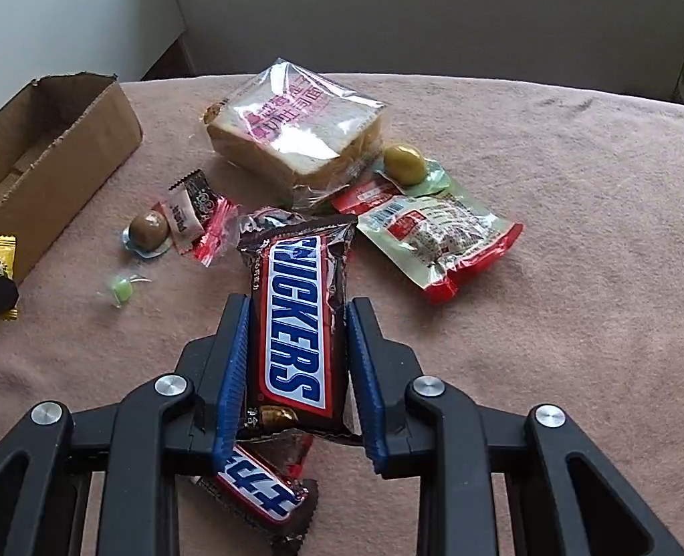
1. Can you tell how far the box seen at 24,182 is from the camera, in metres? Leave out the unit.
0.211
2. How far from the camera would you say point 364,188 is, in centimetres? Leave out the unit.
25.9
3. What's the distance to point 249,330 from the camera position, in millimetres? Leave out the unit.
109
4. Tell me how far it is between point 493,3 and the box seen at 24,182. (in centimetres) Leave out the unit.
75.7
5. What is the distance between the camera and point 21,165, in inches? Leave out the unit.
12.4
